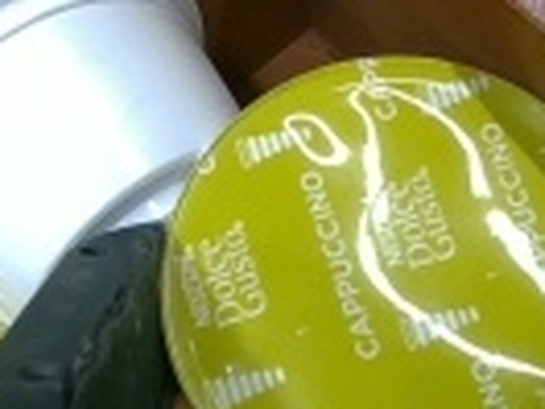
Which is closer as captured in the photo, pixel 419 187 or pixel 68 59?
pixel 419 187

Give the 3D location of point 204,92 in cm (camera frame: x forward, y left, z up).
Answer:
(10.7, 0.8, 1.3)

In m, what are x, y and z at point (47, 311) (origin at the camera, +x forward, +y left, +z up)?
(0.075, 0.018, -0.009)

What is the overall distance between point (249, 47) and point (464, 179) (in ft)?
0.229

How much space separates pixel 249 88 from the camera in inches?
5.90

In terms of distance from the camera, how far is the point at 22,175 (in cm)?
10.1

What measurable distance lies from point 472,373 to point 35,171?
53mm

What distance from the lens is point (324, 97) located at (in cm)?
8.7

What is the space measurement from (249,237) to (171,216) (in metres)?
0.011

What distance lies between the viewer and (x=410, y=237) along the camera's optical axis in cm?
8.2

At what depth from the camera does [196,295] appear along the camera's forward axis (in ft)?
0.280

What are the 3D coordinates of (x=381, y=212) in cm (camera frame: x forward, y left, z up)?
(8.3, -1.0, -0.1)

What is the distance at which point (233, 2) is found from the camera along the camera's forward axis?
5.29 inches

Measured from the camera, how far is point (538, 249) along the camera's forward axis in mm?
80

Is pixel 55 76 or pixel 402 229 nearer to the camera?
pixel 402 229

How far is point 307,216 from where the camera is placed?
0.084 metres

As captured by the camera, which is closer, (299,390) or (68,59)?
(299,390)

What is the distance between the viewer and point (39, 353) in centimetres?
6.8
